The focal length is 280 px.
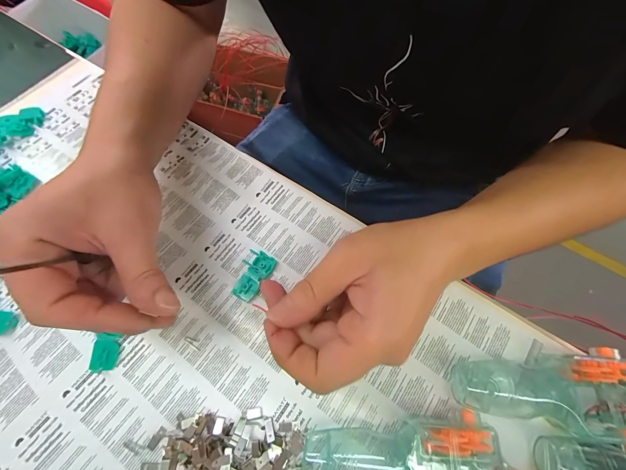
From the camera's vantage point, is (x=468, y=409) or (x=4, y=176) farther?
(x=4, y=176)

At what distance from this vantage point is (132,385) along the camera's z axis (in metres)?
0.21

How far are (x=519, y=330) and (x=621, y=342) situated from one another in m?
0.73

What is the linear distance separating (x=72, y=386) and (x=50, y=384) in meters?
0.02

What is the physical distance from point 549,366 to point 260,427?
0.21 m

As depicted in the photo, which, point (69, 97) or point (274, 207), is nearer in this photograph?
point (274, 207)

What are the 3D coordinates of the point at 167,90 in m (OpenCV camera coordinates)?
(-0.125, -0.124, 0.240)

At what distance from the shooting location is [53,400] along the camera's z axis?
19.9 centimetres

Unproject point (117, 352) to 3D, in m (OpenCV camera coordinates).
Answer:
(-0.150, 0.090, 0.213)

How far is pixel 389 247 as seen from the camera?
0.532 ft

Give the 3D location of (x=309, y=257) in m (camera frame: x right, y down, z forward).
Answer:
(-0.003, 0.020, 0.245)

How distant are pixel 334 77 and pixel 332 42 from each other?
0.107ft

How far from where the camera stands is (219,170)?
28.3 centimetres

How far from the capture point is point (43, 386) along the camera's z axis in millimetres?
202

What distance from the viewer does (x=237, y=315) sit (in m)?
0.23

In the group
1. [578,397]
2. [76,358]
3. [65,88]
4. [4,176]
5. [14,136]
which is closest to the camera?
[578,397]

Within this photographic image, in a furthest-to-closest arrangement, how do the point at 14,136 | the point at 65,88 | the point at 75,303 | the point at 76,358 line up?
the point at 65,88 → the point at 14,136 → the point at 76,358 → the point at 75,303

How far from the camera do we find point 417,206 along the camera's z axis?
351 mm

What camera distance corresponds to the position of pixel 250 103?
112.0 centimetres

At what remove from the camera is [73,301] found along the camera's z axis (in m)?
0.15

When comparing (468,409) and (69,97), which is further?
(69,97)

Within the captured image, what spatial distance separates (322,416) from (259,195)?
19.2 cm

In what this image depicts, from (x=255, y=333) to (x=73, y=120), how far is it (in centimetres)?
31.2
